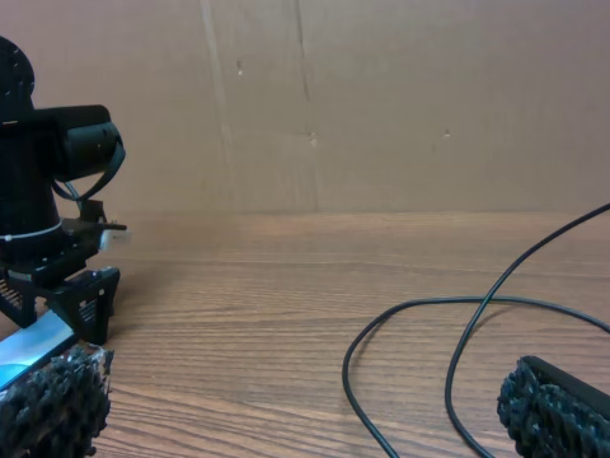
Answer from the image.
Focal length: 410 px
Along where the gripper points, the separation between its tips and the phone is 10 inches.
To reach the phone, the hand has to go left.
